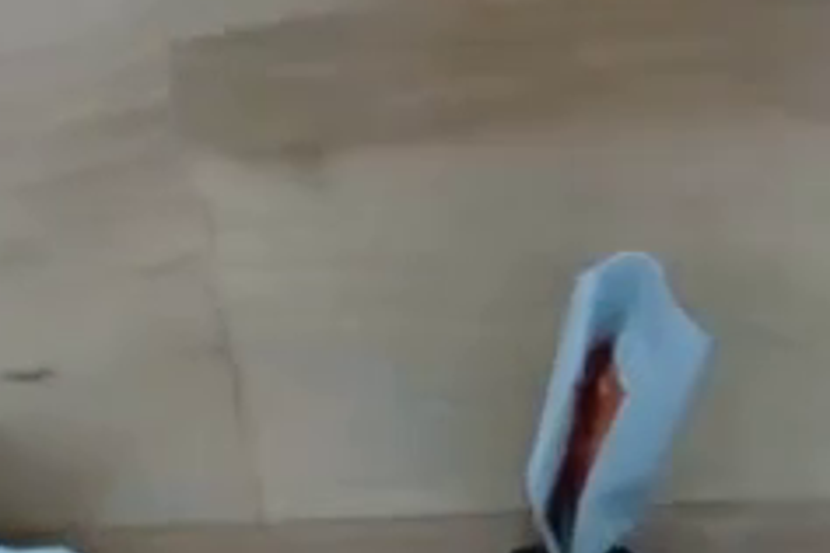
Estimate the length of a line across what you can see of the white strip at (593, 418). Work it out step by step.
Real size ~ 1.2 cm
Edges: (545, 402), (672, 444)
Size in pixels = sqrt((672 - 545)**2 + (444 - 402)**2) = 134 px
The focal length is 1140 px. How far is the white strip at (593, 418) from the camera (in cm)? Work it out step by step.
Depth = focal length * real size / size in pixels = 1140 * 1.2 / 134 = 10.2 cm
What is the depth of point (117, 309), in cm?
10.7
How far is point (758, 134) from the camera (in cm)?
9.4
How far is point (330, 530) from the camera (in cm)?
11.3
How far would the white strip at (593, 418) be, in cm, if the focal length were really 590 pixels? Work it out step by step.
Depth = focal length * real size / size in pixels = 590 * 1.2 / 134 = 5.3 cm
